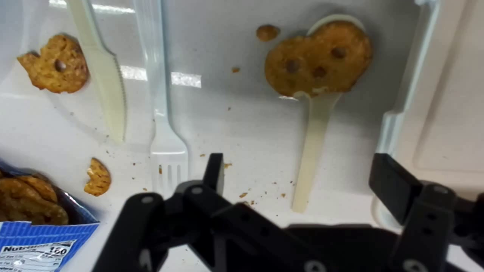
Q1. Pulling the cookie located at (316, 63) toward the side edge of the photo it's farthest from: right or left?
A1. left

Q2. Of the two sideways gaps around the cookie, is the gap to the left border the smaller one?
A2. no

